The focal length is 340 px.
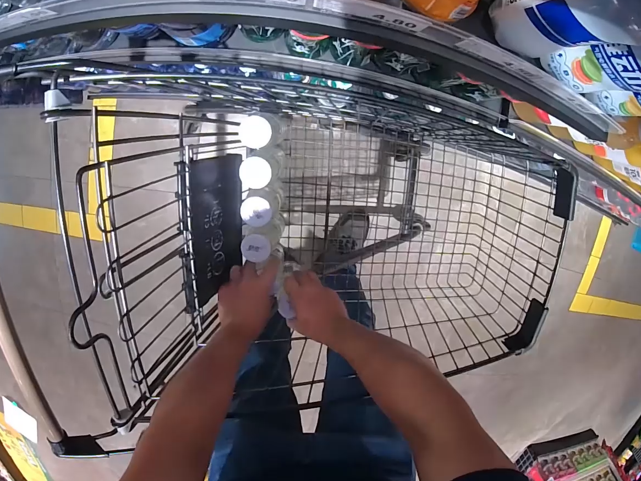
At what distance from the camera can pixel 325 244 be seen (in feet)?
4.13

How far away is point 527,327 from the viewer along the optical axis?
500 millimetres

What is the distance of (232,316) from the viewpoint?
0.49 m

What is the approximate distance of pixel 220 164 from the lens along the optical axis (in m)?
0.52

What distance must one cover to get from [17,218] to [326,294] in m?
1.37

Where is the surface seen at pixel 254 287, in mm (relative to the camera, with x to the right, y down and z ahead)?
(-102, 73, 521)

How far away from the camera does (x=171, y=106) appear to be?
3.245 feet

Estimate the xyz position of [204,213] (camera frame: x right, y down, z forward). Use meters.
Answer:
(-0.165, -0.039, 0.466)

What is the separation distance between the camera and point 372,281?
51.51 inches

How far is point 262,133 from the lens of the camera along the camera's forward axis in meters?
0.48

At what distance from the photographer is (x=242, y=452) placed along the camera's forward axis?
0.43 metres

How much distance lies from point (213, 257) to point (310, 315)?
177 millimetres

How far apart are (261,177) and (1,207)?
50.39 inches

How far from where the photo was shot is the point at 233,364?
427 millimetres

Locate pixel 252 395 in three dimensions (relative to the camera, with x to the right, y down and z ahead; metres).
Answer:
(-0.141, 0.336, 0.672)
